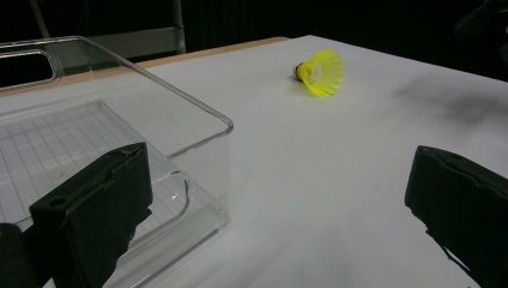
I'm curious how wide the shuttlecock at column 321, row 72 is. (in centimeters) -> 6.3 cm wide.
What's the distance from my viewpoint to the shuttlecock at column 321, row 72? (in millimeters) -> 383 mm from the camera.
